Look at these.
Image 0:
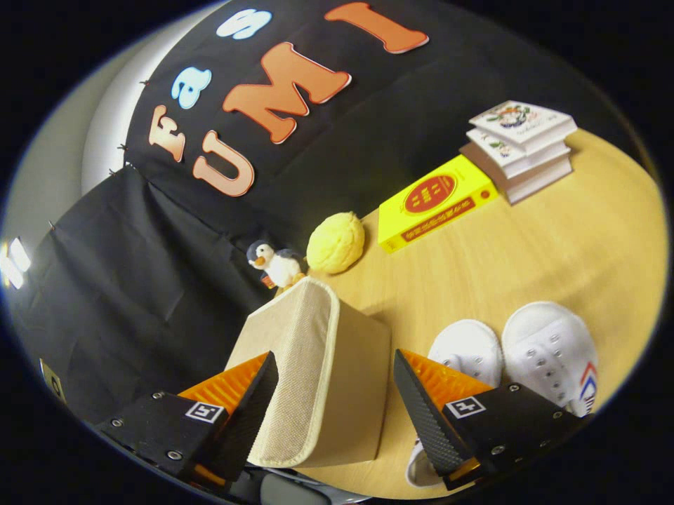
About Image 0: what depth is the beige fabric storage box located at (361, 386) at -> ~0.224 metres.
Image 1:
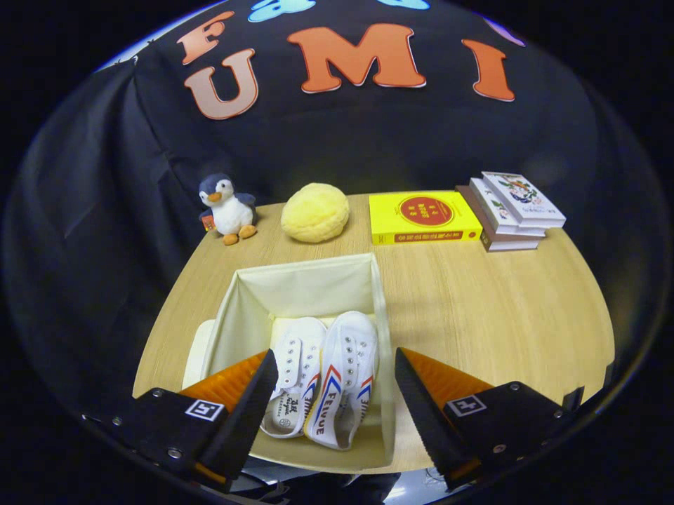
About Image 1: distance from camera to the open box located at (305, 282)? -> ~0.308 metres.
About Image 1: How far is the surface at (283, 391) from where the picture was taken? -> ~0.255 metres.
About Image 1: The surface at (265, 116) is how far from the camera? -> ~0.627 metres.
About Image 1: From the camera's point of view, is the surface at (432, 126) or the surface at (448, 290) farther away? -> The surface at (432, 126).
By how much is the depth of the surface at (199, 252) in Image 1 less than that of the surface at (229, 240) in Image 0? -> 0.507 metres.
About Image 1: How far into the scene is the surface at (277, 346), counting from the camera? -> ~0.312 metres.
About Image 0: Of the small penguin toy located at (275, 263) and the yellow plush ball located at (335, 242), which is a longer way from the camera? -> The small penguin toy.
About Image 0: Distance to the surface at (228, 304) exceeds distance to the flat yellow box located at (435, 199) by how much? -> ~0.685 metres.
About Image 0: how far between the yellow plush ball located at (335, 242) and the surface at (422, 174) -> ~0.402 metres.
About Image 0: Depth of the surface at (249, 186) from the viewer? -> ~0.889 metres.
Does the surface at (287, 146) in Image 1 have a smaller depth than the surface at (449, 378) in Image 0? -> No.
